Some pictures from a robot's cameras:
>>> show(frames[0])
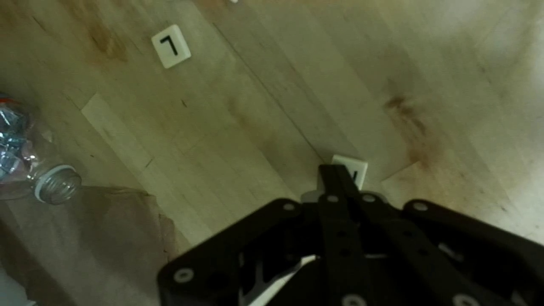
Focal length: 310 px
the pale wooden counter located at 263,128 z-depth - 18.2 cm
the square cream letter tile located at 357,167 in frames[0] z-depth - 17.2 cm
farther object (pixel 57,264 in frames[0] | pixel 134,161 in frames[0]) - pixel 57,264 in frames[0]
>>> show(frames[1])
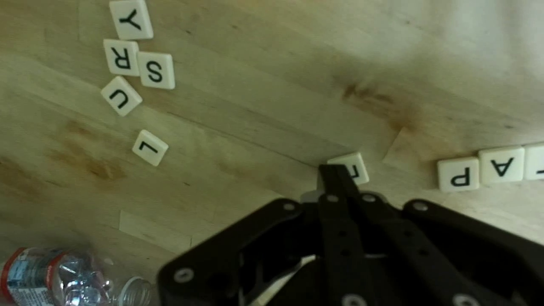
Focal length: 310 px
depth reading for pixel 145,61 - 16.8 cm
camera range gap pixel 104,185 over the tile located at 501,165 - 7.4 cm
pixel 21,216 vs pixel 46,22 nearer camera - pixel 46,22
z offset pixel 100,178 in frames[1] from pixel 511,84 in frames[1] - 8.5 cm
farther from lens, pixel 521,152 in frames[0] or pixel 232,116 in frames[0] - pixel 232,116 in frames[0]
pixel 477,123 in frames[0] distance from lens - 14.7 cm
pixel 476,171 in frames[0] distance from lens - 15.4 cm
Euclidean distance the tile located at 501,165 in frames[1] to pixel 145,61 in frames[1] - 19.0 cm
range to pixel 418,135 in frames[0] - 15.7 cm
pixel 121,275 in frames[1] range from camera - 26.9 cm
